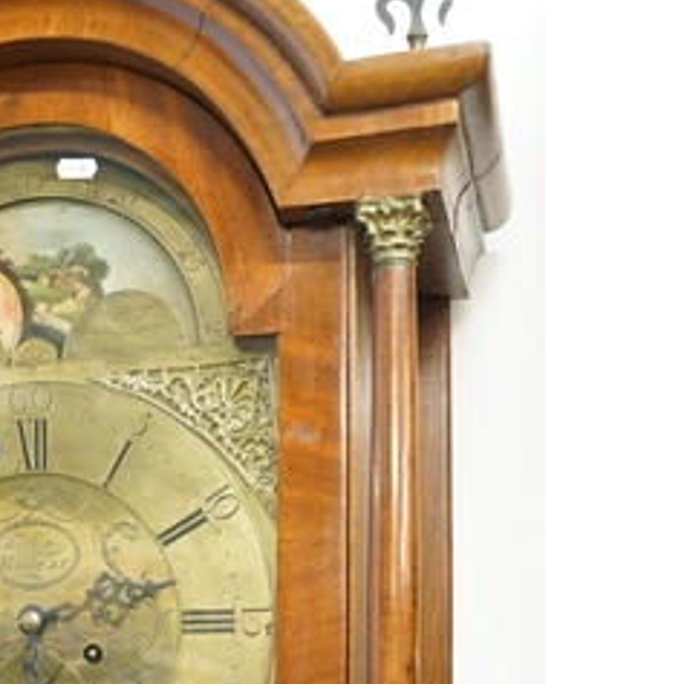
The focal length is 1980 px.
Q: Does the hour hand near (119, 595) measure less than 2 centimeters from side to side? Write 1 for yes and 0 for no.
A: 0
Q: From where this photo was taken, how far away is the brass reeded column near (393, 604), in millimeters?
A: Roughly 1215 millimeters.
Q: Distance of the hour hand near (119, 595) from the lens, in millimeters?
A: Roughly 1291 millimeters.
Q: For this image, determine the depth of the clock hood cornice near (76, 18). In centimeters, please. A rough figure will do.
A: Roughly 129 centimeters.
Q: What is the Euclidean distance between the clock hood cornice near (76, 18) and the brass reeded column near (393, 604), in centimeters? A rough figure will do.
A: Roughly 43 centimeters.
